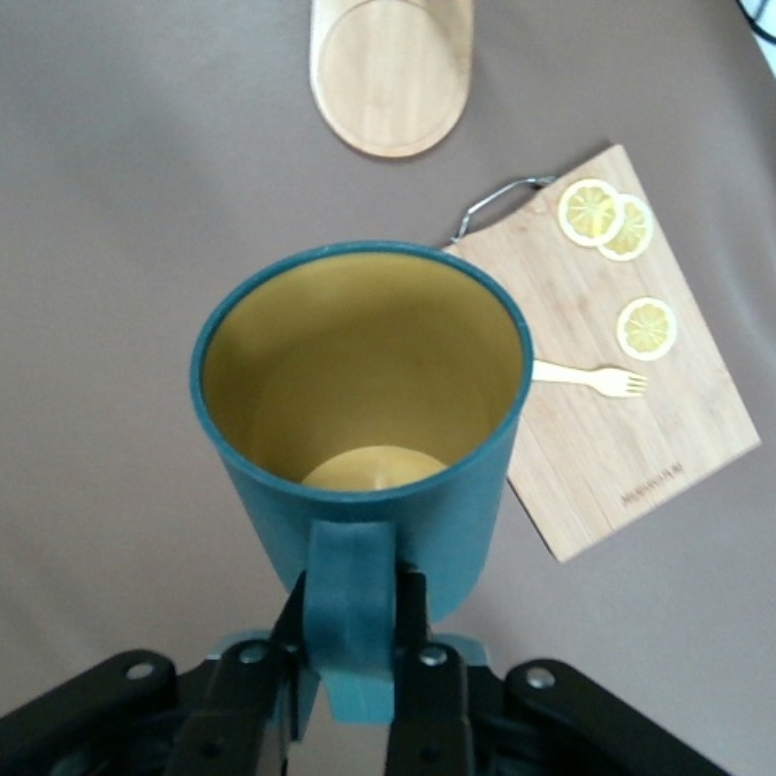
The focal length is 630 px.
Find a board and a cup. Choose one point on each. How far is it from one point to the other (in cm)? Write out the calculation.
Board: pixel (670, 437), depth ≈ 62.2 cm
Cup: pixel (362, 406), depth ≈ 23.1 cm
Difference across the image ≈ 28.5 cm
Depth difference = 62.2 - 23.1 = 39.1 cm
Distance = √(difference across the image² + depth difference²) = √(28.5² + 39.1²) = 48.4 cm
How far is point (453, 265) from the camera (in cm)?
17.9
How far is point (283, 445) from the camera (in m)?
0.22
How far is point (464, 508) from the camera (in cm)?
15.5
